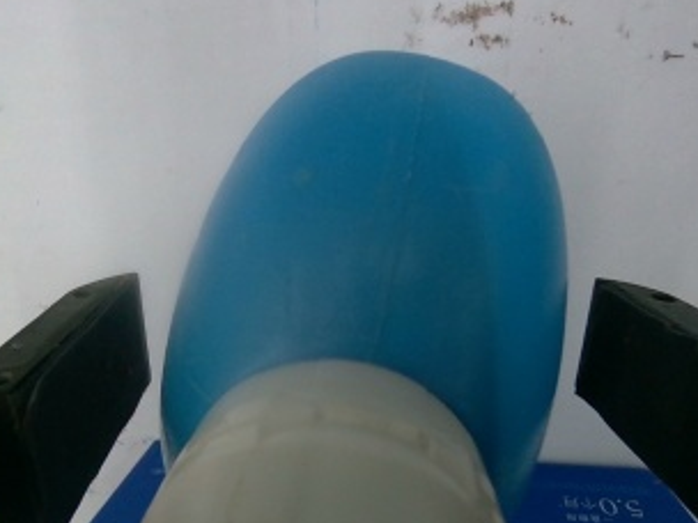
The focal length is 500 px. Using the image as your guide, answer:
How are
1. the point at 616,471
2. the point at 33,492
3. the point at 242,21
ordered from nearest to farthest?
the point at 33,492 → the point at 242,21 → the point at 616,471

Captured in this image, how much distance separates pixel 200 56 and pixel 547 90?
13.8 cm

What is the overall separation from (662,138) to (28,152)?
26.1 centimetres

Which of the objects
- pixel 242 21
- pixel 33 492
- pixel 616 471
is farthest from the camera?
pixel 616 471

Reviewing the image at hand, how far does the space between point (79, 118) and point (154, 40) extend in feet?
0.15

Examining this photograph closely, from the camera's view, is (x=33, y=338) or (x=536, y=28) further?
(x=536, y=28)

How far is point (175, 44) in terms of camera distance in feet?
0.61

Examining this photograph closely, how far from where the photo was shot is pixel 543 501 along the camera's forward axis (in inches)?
8.53

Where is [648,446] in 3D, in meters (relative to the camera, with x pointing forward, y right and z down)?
(0.083, 0.048, 0.030)

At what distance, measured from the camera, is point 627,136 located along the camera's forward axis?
212mm

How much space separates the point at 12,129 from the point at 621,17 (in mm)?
247

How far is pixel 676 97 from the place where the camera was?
0.684 feet

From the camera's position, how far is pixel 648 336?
83mm

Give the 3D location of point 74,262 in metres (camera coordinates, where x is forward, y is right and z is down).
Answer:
(0.209, -0.120, 0.000)

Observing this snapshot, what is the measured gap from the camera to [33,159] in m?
0.20

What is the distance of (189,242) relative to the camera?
20.7 centimetres

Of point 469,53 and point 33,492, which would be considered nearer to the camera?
point 33,492

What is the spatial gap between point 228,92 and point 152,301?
0.10m

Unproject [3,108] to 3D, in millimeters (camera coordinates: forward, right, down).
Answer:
(193, -142, -63)

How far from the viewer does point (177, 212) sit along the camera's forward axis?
0.668 ft

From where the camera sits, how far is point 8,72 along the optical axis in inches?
7.46

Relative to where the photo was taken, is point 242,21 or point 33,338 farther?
point 242,21

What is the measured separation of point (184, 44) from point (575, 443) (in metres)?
0.24
